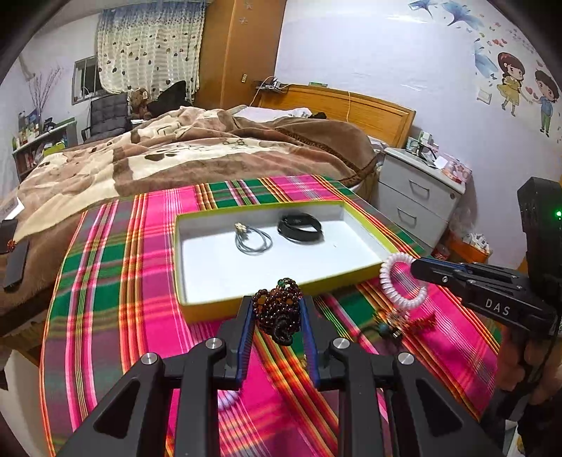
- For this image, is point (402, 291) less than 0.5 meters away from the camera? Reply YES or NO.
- YES
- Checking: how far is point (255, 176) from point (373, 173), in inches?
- About 22.4 inches.
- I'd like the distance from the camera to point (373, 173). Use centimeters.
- That's 88.3 centimeters.
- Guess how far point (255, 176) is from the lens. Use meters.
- It's roughly 0.647 meters from the lens.
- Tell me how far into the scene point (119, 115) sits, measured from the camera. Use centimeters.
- I'd estimate 148.4 centimeters.
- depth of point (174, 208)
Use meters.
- Close to 0.339 meters.
